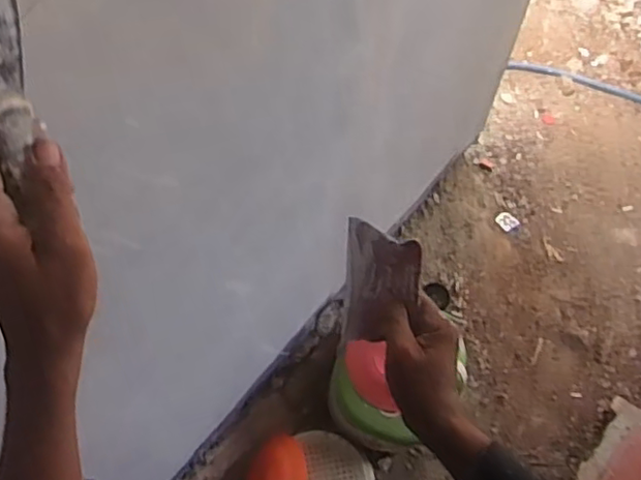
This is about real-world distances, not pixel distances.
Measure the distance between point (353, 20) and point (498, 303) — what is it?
1075 millimetres

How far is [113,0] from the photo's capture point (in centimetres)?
45.3

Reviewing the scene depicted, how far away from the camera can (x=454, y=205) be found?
170.2cm

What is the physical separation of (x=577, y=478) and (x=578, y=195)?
69.6cm

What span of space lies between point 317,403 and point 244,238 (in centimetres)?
78.2

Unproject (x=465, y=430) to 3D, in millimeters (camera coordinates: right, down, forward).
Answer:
(123, 161, 567)

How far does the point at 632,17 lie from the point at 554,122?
16.36 inches

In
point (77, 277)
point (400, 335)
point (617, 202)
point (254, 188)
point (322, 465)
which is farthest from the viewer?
point (617, 202)

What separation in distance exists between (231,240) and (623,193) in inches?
49.91

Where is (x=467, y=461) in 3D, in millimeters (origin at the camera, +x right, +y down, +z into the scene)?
(124, 187, 565)

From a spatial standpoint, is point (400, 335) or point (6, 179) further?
point (400, 335)

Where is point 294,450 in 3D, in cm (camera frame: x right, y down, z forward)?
(-5.5, 44.0, 140.2)

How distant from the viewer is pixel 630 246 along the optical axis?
168.6 cm

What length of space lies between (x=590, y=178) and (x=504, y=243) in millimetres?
313

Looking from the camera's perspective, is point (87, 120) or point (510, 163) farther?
point (510, 163)

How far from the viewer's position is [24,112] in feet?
1.31

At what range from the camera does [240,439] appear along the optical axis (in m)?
1.52

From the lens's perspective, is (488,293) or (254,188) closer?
(254,188)

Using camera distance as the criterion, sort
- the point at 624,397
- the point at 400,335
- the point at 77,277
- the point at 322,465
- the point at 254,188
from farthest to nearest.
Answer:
the point at 624,397 > the point at 322,465 > the point at 254,188 > the point at 400,335 > the point at 77,277

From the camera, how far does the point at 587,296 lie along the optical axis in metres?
1.66

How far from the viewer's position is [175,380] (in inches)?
40.91

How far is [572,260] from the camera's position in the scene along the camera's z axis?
66.36 inches

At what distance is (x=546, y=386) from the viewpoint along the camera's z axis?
1.60m
